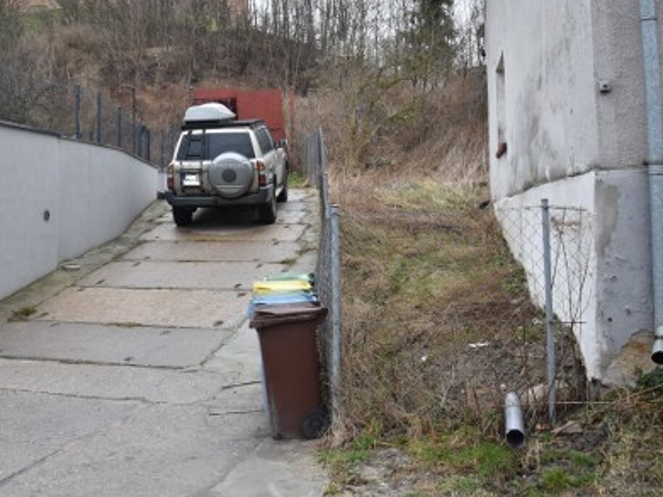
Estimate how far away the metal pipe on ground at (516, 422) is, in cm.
452.0
